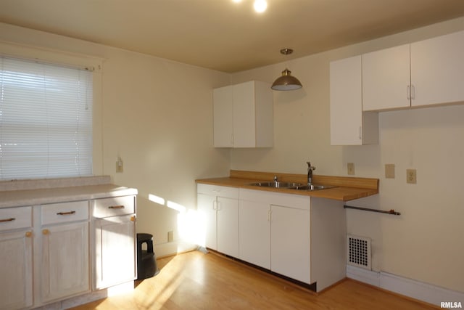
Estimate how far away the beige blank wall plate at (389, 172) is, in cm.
291.0
